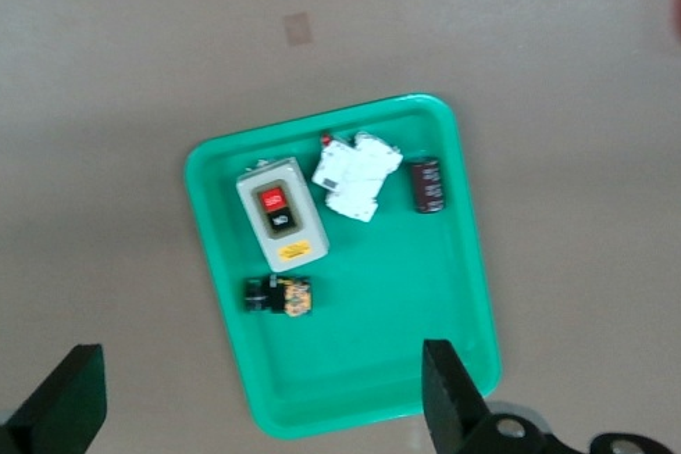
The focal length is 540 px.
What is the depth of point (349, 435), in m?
0.60
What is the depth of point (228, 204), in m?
0.55
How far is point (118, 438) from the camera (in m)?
0.61
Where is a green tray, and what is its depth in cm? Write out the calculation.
Pixel: (399, 281)
Edges: (218, 298), (477, 238)
Apparent size = √((477 - 218)² + (298 - 238)²) = 266 px
True size ≈ 26.2 cm
Depth = focal length · true size / apparent size = 540 · 26.2 / 266 = 53.2 cm
